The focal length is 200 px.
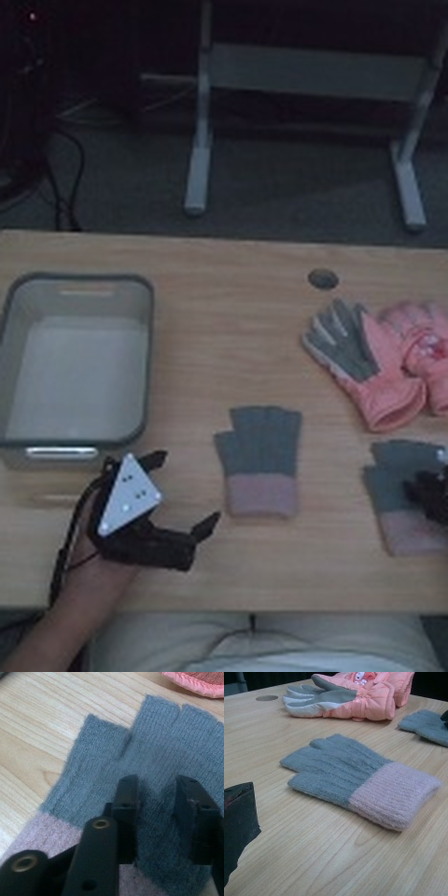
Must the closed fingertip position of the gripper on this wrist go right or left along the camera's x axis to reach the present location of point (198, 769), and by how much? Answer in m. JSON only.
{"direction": "right", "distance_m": 0.020}

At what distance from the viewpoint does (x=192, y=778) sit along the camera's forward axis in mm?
88

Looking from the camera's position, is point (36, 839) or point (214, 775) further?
point (36, 839)

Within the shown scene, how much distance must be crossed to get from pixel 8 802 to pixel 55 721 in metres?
0.061

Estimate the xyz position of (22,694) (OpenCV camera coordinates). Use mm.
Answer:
(-65, -66, 159)

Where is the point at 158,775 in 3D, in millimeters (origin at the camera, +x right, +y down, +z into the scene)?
(23, -4, 98)

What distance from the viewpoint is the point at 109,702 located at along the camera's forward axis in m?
0.148

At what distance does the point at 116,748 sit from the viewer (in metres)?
0.108

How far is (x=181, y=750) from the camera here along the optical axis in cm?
10.1

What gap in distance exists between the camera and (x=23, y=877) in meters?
0.052

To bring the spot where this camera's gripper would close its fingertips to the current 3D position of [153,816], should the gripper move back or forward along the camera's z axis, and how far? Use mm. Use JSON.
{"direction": "back", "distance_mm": 18}

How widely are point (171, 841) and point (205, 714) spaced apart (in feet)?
0.244

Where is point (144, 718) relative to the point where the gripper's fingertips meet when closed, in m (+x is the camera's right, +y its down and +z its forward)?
(-0.004, -0.045, 0.007)

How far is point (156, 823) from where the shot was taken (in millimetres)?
90

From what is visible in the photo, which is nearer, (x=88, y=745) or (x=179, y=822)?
(x=179, y=822)

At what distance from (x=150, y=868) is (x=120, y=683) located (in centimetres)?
13.2

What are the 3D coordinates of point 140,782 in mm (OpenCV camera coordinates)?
(14, -1, 99)

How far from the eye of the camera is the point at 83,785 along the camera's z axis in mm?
104

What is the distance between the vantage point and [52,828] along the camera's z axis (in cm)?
11.4

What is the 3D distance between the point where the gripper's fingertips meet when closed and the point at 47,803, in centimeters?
6.2

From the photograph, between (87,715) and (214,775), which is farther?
(87,715)

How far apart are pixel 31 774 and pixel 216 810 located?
110 mm

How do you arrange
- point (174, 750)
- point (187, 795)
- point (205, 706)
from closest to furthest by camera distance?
point (187, 795)
point (174, 750)
point (205, 706)

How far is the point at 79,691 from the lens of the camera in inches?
6.10

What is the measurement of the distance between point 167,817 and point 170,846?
0.51 inches

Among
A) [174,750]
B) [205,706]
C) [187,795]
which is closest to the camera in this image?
[187,795]

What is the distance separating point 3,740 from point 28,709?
0.028 metres
